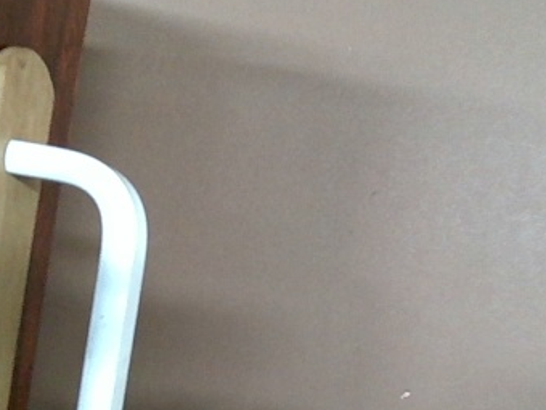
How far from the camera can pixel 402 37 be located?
11.33 inches

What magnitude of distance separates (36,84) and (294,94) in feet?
0.495

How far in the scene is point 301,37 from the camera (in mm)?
292

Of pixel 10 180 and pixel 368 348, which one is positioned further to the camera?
pixel 368 348

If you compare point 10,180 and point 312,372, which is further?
point 312,372

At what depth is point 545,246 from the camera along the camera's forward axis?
10.73 inches

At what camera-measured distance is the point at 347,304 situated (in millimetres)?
279

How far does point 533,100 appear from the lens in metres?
0.279

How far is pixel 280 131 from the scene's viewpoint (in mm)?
289

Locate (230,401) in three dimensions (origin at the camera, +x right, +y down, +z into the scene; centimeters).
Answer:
(-2.0, 9.0, 28.0)

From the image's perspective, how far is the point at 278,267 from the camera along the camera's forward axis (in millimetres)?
284

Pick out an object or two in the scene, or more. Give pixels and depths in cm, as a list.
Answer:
- handle [101,356]: 14.0 cm

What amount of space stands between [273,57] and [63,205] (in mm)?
120

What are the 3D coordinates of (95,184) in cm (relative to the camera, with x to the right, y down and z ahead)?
(-4.0, -0.4, 14.3)

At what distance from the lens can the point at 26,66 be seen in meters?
0.153

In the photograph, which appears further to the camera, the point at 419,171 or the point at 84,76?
the point at 84,76

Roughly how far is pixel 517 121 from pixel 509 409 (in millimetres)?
129

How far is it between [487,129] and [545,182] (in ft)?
0.114
